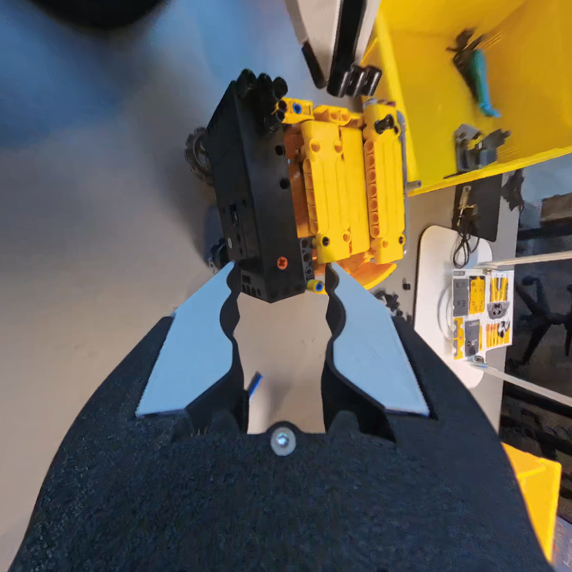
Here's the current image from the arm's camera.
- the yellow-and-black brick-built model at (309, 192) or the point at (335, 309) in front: The point at (335, 309).
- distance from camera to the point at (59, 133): 16.2 cm.
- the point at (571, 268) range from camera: 207.9 cm.
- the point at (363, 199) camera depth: 14.2 cm.
